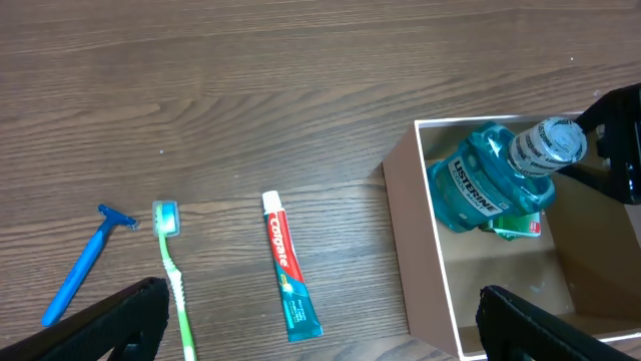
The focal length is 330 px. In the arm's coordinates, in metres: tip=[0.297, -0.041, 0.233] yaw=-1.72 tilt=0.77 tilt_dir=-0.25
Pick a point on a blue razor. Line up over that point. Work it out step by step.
Blue razor: at (85, 263)
Spot straight below the gripper: (297, 288)
Gap right in the image: about -0.199 m
Gap up in the image: about 0.020 m
Image right, in the arm's axes = (cos(yaw), sin(yaw)) = (cos(-1.72), sin(-1.72)) = (-0.149, -0.989)
Image up, in the arm's axes = (-sin(yaw), cos(yaw)) = (0.989, -0.149)
Move = gap right * image right + gap up * image up = -0.199 * (-0.149, -0.989) + 0.020 * (0.989, -0.149) = (0.049, 0.194) m
New position = tip + move = (0.297, -0.041) + (0.049, 0.194) = (0.346, 0.153) m
Distance to move = sqrt(0.049^2 + 0.194^2) = 0.200 m
Lined up already (within 0.02 m)? 0.200 >= 0.02, so no
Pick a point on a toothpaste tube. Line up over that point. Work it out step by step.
Toothpaste tube: at (290, 266)
Spot straight below the gripper: (297, 288)
Gap right in the image: about -0.007 m
Gap up in the image: about 0.020 m
Image right, in the arm's axes = (cos(yaw), sin(yaw)) = (cos(-1.72), sin(-1.72)) = (-0.149, -0.989)
Image up, in the arm's axes = (-sin(yaw), cos(yaw)) = (0.989, -0.149)
Move = gap right * image right + gap up * image up = -0.007 * (-0.149, -0.989) + 0.020 * (0.989, -0.149) = (0.021, 0.004) m
New position = tip + move = (0.297, -0.041) + (0.021, 0.004) = (0.318, -0.037) m
Distance to move = sqrt(0.021^2 + 0.004^2) = 0.021 m
Lined up already (within 0.02 m)? 0.021 >= 0.02, so no
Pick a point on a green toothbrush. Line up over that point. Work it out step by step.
Green toothbrush: at (172, 271)
Spot straight below the gripper: (297, 288)
Gap right in the image: about -0.120 m
Gap up in the image: about 0.014 m
Image right, in the arm's axes = (cos(yaw), sin(yaw)) = (cos(-1.72), sin(-1.72)) = (-0.149, -0.989)
Image up, in the arm's axes = (-sin(yaw), cos(yaw)) = (0.989, -0.149)
Move = gap right * image right + gap up * image up = -0.120 * (-0.149, -0.989) + 0.014 * (0.989, -0.149) = (0.032, 0.117) m
New position = tip + move = (0.297, -0.041) + (0.032, 0.117) = (0.329, 0.076) m
Distance to move = sqrt(0.032^2 + 0.117^2) = 0.121 m
Lined up already (within 0.02 m)? 0.121 >= 0.02, so no
